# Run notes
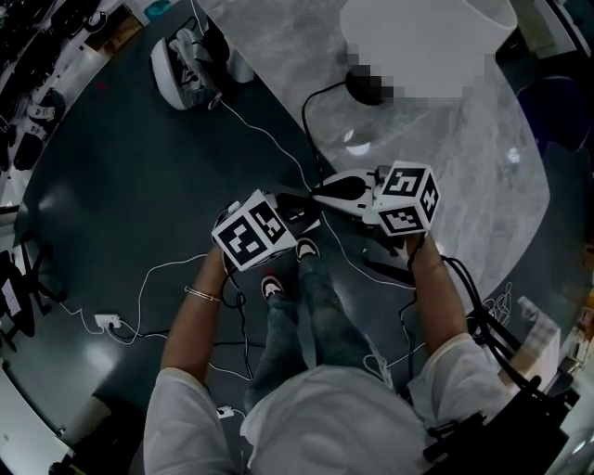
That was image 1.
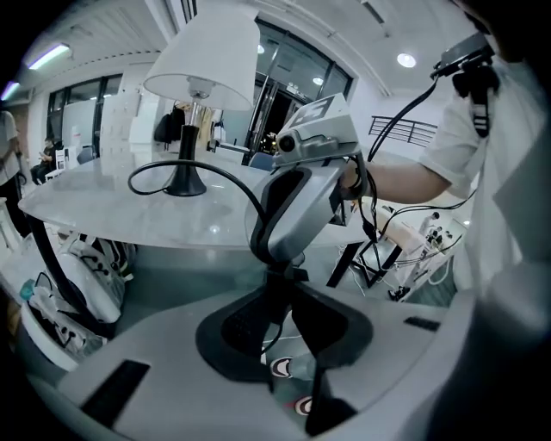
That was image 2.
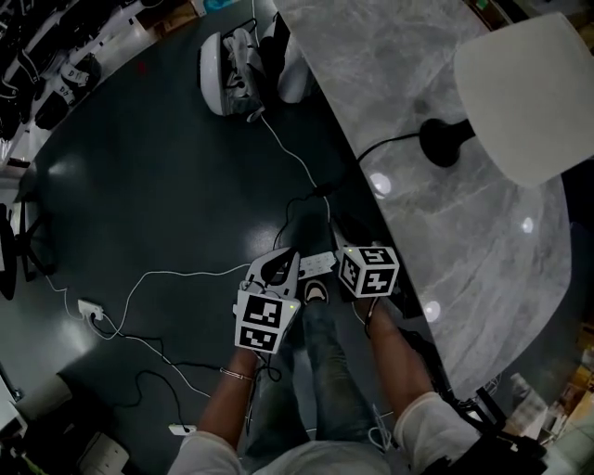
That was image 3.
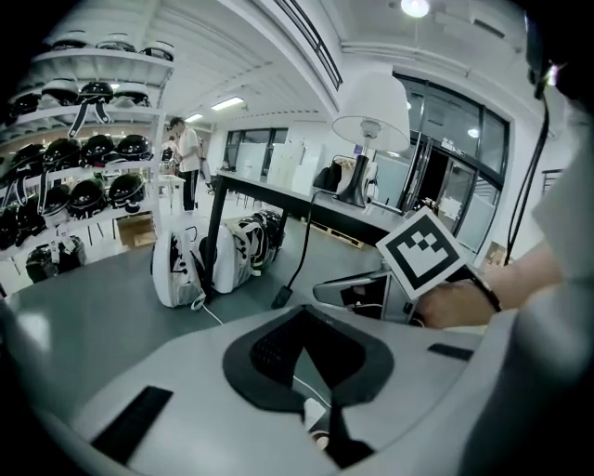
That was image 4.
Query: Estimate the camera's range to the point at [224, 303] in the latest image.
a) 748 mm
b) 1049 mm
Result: a
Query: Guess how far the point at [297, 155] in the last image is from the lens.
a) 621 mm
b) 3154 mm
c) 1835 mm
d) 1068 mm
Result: b
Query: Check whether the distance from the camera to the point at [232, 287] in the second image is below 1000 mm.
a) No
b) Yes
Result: b
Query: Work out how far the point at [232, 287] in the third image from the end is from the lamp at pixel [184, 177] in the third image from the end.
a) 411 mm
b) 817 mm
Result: b
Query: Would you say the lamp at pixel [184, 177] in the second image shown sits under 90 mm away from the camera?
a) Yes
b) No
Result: b
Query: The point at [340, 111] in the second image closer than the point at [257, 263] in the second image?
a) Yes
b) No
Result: a
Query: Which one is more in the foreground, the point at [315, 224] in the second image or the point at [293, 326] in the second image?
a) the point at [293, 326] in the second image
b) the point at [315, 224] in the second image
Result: b
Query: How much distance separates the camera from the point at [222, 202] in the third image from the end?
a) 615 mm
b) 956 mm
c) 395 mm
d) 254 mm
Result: d
